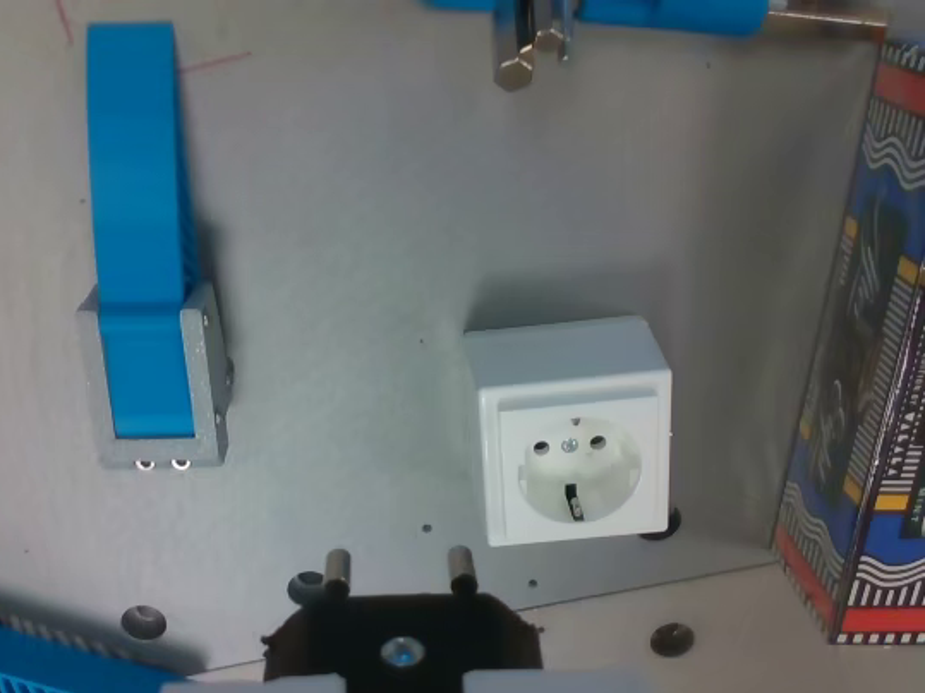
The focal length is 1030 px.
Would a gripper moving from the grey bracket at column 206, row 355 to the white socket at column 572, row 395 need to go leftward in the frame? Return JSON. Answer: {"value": "no"}
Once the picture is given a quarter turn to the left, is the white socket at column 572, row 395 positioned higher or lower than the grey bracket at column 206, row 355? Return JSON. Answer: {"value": "higher"}
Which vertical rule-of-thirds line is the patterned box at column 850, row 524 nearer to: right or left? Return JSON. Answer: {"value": "right"}
